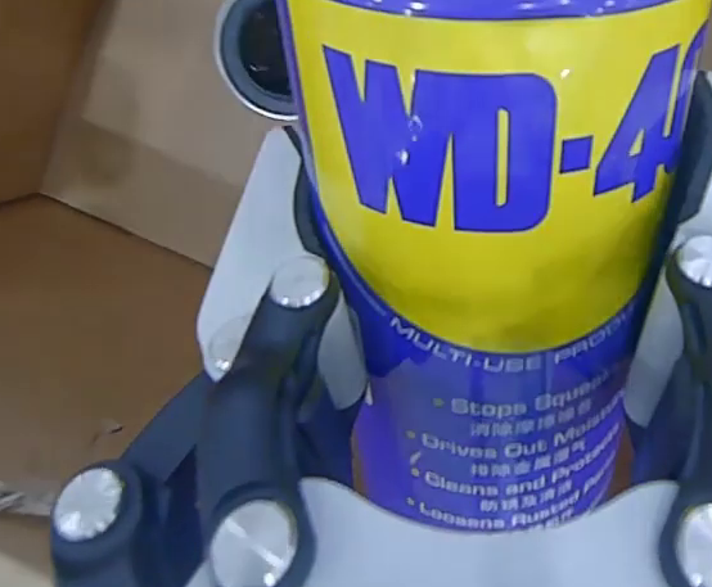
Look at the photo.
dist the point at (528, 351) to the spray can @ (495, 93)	4.2 cm
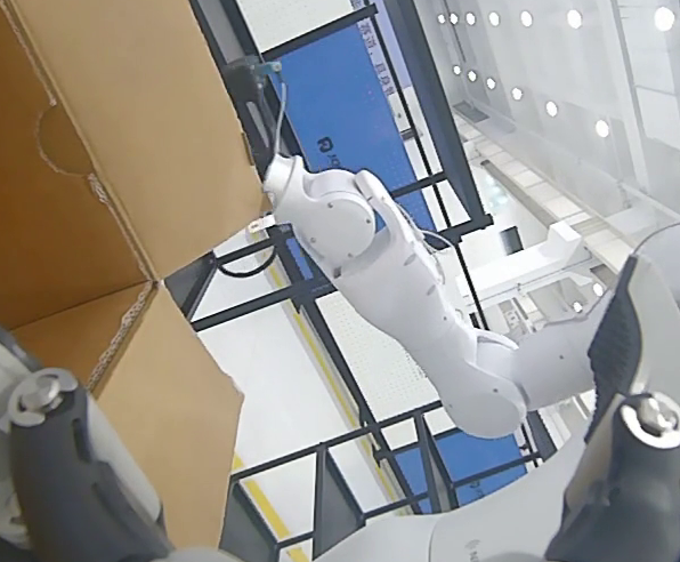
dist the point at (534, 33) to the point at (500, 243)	243.8 cm
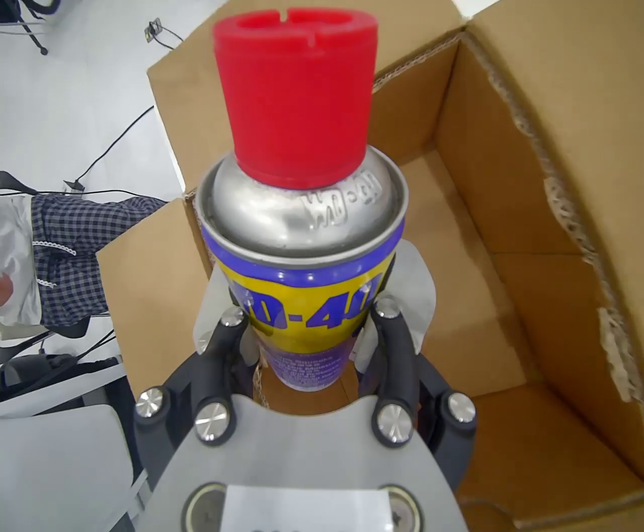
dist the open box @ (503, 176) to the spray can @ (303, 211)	17.6 cm
